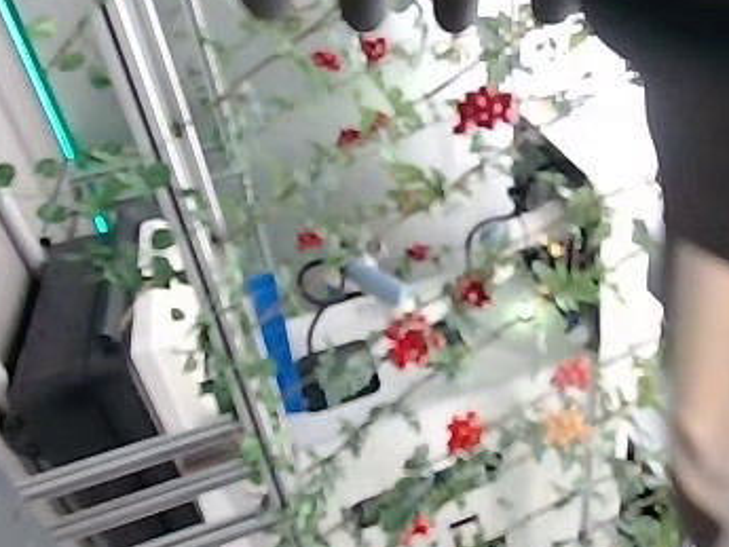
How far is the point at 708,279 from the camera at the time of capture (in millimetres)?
82

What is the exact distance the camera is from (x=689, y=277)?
8.5cm

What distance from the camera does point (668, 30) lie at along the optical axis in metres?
0.066

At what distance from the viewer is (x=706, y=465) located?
3.98 inches

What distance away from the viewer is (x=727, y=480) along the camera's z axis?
0.326 ft

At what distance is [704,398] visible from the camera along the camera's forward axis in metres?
0.093

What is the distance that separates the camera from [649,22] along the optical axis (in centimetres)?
6.8
